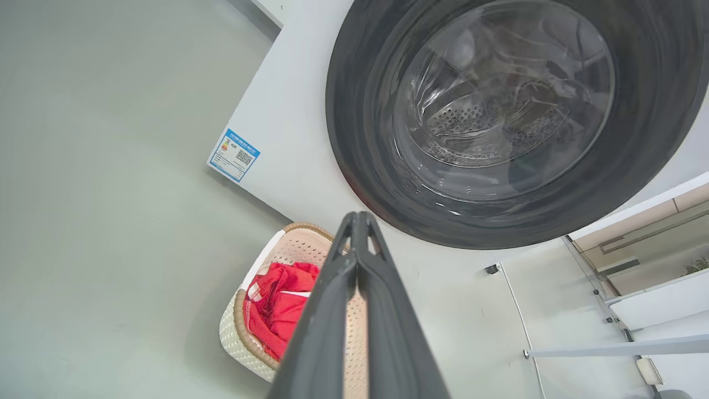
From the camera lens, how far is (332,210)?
574 millimetres

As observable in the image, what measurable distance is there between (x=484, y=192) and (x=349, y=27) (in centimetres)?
35.1

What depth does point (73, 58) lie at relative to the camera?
49.6 cm

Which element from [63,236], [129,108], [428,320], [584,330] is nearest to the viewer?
[63,236]

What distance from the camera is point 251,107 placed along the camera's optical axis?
1.492 ft

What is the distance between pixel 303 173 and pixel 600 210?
0.517 m

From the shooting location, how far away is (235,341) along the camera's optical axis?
0.378m

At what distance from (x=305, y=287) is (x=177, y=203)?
0.295 meters

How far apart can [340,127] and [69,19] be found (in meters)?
0.664

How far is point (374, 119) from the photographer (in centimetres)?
41.3

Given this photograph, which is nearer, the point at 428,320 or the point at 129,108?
the point at 129,108

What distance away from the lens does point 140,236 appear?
437 millimetres

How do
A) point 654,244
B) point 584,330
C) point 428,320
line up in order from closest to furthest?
point 428,320, point 584,330, point 654,244

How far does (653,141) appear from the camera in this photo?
0.344m

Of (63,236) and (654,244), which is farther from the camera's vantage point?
(654,244)

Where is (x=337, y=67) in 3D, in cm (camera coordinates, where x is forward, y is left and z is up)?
(36.6, 2.5, 19.7)

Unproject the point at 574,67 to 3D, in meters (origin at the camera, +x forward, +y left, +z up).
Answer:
(0.345, -0.292, 0.192)

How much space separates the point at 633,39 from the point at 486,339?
1.010 m

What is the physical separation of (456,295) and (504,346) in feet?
1.098

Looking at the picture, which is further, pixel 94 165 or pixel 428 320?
pixel 428 320

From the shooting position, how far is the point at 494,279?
132.6 cm

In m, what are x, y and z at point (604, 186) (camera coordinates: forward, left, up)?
(0.404, -0.388, 0.038)

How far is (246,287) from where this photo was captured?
37.8cm
